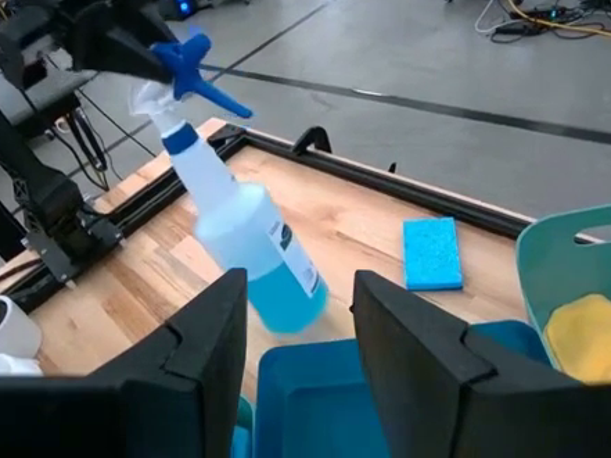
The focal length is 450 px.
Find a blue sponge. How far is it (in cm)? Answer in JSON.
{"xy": [432, 271], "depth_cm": 53.1}
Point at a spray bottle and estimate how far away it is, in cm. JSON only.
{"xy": [245, 235], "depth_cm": 42.4}
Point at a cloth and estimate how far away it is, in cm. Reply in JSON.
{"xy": [606, 349], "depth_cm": 40.7}
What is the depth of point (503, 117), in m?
2.137
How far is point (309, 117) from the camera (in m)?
2.673
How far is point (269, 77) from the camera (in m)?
3.293
